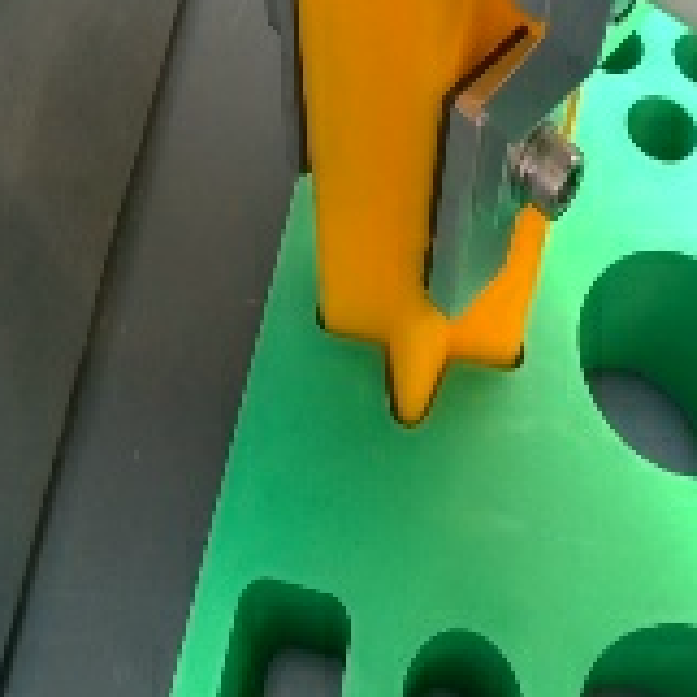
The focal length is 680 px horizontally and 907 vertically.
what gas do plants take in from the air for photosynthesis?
plants take in carbon dioxide.

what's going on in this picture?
an orange piece with a pointed tab sits at a matching cutout in a green board, with metal gripper parts beside it.

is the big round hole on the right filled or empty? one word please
empty

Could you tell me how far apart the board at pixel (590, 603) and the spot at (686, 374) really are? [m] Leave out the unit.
0.082

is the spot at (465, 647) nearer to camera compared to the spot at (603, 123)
yes

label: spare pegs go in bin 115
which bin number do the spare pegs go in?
the spare pegs go in bin 115.

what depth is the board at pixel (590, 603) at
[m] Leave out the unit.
0.146

